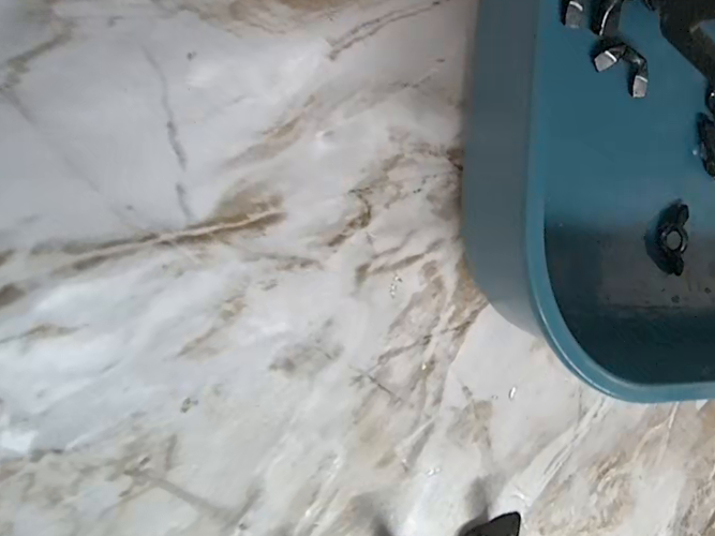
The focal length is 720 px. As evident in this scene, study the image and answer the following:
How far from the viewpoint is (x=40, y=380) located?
21.5cm

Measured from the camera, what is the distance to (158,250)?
22.0 cm

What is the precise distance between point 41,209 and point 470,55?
0.407 ft

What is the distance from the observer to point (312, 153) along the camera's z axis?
0.229 meters

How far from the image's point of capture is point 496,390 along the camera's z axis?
0.840 ft

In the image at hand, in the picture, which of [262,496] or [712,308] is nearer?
[262,496]

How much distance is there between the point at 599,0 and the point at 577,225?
7.8 centimetres

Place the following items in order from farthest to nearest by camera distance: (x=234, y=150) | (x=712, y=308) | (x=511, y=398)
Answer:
(x=712, y=308)
(x=511, y=398)
(x=234, y=150)

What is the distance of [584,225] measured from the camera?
0.845 ft

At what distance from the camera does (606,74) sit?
0.834 ft

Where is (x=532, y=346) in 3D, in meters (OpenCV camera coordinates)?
(0.063, 0.027, 0.260)

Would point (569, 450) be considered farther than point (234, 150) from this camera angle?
Yes

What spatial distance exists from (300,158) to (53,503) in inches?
3.93

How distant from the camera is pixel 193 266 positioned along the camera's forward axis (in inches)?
8.77

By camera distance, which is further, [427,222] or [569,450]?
[569,450]

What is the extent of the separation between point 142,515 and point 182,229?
7.0cm

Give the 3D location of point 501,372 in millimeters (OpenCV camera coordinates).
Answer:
(51, 35, 256)

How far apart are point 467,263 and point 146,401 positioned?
96 millimetres

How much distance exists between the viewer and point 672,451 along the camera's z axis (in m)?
0.286

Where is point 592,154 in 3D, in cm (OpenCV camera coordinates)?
(8.6, -3.8, 25.5)

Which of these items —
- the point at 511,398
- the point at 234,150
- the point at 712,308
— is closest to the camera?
the point at 234,150

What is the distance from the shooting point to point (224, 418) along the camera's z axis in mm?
229
